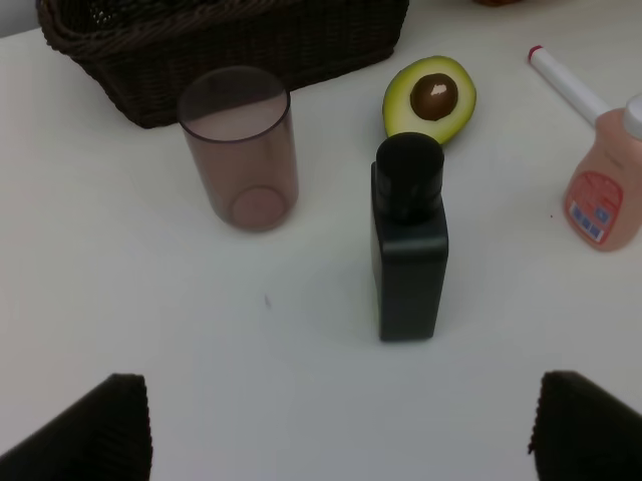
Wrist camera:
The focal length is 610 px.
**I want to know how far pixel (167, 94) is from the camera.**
Approximately 47.0 centimetres.

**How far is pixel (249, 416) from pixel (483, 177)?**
Approximately 24.7 centimetres.

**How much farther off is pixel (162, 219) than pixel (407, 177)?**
Approximately 16.7 centimetres.

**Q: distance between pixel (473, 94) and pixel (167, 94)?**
Approximately 23.4 centimetres.

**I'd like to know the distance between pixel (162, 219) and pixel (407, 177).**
Approximately 22.9 centimetres.

